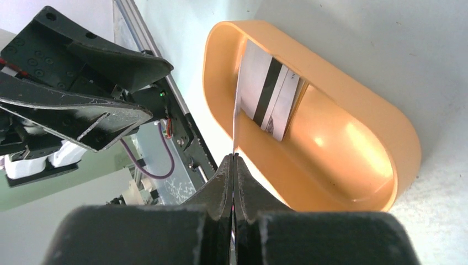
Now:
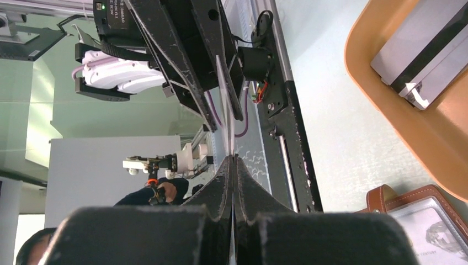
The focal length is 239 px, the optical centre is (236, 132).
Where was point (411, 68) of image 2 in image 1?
[261, 105]
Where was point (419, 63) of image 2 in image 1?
[264, 100]
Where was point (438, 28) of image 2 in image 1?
[266, 70]
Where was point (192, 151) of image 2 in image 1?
[138, 186]
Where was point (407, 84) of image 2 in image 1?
[263, 119]
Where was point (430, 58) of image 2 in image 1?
[269, 96]
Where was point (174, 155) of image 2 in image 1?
[120, 197]
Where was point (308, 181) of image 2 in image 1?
hidden
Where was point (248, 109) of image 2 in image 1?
[167, 143]
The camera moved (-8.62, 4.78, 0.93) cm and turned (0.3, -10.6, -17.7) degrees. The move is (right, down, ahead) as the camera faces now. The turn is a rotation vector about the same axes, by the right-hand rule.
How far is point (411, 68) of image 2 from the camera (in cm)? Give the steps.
In image 1: (261, 105)
Lens distortion: small
With the camera's turn undone = (261, 105) rotated by (-0.3, 10.6, 17.7) degrees = (314, 121)
Disparity in x = 314 - 411 = -97 px
Pixels from centre = 314 - 236 = 78 px
Depth = (focal length * move right - pixels from centre * move ahead) / disparity = (239 * (-8.62) - 78 * 0.93) / (-97) = (-2060.18 - 72.54) / (-97) = -2132.72 / (-97) = 22.0 cm
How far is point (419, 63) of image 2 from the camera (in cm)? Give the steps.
In image 1: (264, 100)
Lens distortion: small
With the camera's turn undone = (264, 100) rotated by (-0.3, 10.6, 17.7) degrees = (318, 117)
Disparity in x = 318 - 419 = -101 px
Pixels from centre = 318 - 236 = 82 px
Depth = (focal length * move right - pixels from centre * move ahead) / disparity = (239 * (-8.62) - 82 * 0.93) / (-101) = (-2060.18 - 76.26) / (-101) = -2136.44 / (-101) = 21.2 cm
